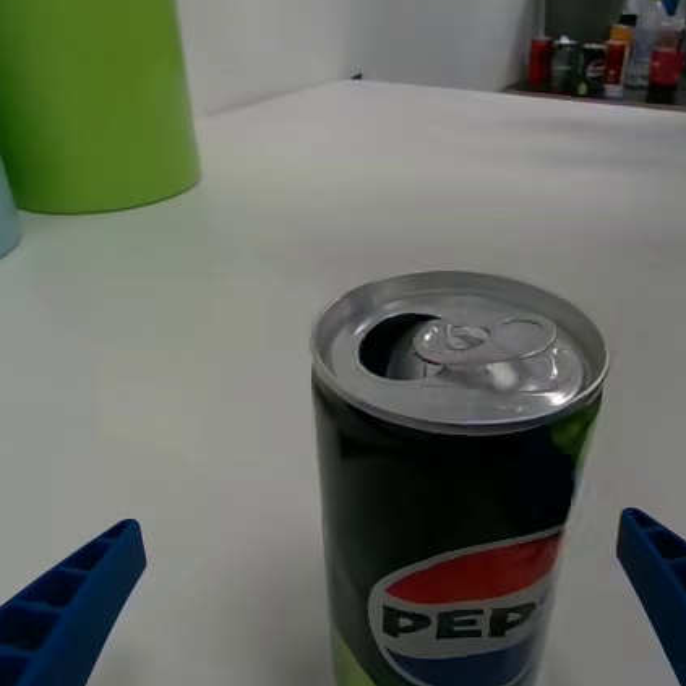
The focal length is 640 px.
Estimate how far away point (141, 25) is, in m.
0.43
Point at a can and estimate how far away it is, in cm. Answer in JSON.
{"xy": [450, 445], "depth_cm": 9.6}
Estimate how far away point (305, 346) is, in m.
0.30
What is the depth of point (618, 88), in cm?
149.0
